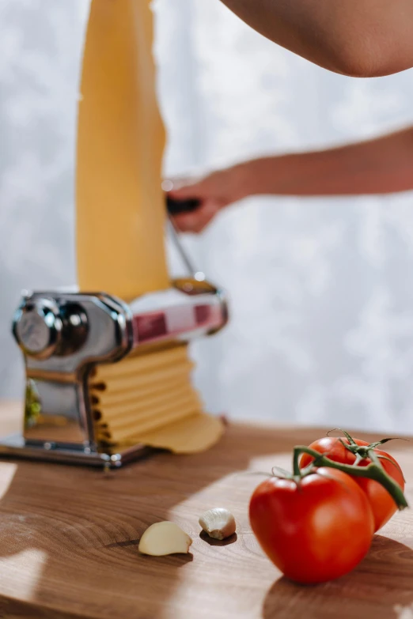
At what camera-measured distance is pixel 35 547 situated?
0.64 m

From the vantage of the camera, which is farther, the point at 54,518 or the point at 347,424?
the point at 347,424

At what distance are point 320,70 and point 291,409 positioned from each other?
0.81m

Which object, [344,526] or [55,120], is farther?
[55,120]

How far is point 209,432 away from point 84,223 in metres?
0.34

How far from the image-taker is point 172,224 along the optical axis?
1.11m

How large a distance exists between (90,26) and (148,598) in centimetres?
67

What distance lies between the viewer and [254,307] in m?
1.77

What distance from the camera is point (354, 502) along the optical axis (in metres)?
0.51

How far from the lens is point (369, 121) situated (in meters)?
1.57

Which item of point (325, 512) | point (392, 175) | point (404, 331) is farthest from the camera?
point (404, 331)

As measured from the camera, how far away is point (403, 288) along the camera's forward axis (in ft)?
5.25

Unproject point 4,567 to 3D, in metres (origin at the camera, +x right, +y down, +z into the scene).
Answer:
(-0.17, 0.22, 0.60)

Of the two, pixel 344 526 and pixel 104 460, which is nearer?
pixel 344 526

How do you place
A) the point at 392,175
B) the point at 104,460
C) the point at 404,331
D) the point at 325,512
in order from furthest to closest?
the point at 404,331 → the point at 392,175 → the point at 104,460 → the point at 325,512

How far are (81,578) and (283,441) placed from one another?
447mm

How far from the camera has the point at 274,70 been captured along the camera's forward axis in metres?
1.64

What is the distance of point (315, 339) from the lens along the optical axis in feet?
5.60

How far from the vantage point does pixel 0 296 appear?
1743 millimetres

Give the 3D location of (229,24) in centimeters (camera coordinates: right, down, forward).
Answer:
(5, -68, 168)

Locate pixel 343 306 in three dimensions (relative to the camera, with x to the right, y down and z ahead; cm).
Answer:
(32, -1, 166)

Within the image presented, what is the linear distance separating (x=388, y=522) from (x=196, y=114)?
1299mm

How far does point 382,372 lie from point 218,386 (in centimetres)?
44
